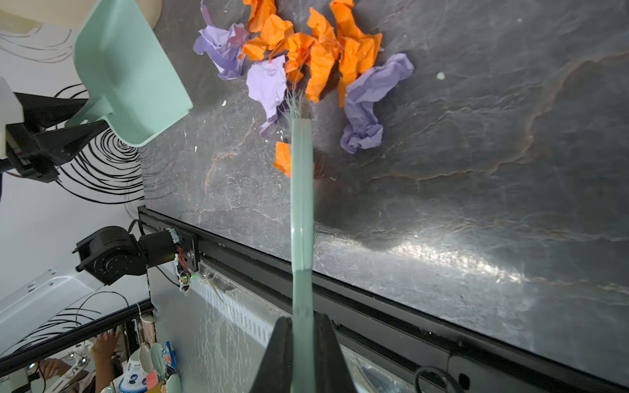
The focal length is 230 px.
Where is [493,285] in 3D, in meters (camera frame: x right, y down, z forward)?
(0.111, 0.052, 0.150)

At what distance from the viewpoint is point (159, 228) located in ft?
1.78

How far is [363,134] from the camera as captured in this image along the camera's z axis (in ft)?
0.59

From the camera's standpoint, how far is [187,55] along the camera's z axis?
0.37 meters

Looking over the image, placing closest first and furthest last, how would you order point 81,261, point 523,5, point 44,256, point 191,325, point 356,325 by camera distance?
point 523,5 → point 356,325 → point 81,261 → point 191,325 → point 44,256

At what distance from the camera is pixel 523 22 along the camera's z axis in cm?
12.8

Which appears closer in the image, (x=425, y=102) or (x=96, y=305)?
(x=425, y=102)

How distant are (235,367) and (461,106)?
18.00 inches

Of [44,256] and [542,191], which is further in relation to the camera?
[44,256]

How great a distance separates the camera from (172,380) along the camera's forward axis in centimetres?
58.9

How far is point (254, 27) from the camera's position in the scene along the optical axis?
0.834 feet

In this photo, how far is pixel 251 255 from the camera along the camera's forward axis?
31.6cm

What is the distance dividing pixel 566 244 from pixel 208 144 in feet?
1.29

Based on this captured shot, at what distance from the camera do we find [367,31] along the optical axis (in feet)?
0.59

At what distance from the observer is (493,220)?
14.6 cm

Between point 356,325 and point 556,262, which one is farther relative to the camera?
point 356,325

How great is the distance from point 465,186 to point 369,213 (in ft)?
0.23

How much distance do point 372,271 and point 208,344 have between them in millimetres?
416

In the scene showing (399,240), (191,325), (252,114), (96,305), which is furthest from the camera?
(96,305)

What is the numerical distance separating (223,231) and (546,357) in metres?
0.36

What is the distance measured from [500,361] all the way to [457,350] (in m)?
0.02

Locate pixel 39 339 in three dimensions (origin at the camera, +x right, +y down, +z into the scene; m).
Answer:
(-0.692, 0.335, 0.537)

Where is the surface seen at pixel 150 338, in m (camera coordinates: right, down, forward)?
(-0.567, 0.458, 0.761)
